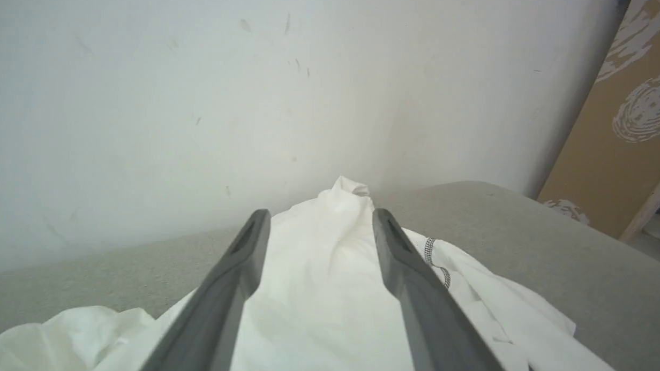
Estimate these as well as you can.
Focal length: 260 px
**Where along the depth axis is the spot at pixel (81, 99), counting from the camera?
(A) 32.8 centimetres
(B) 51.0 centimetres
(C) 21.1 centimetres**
(A) 32.8 centimetres

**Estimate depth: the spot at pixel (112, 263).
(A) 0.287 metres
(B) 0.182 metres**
(A) 0.287 metres

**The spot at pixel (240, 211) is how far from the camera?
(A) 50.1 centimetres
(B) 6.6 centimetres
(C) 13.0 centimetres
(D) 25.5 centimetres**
(A) 50.1 centimetres

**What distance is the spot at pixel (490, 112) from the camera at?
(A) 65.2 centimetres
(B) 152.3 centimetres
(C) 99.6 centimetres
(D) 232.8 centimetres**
(A) 65.2 centimetres

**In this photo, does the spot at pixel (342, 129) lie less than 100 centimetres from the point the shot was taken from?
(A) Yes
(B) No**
(A) Yes

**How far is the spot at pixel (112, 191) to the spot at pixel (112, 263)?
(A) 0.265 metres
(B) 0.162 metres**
(B) 0.162 metres

